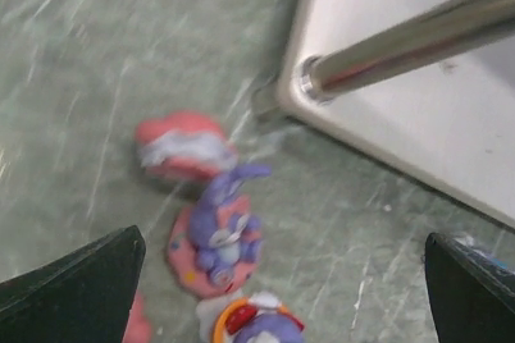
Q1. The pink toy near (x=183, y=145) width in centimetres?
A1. Around 5.0cm

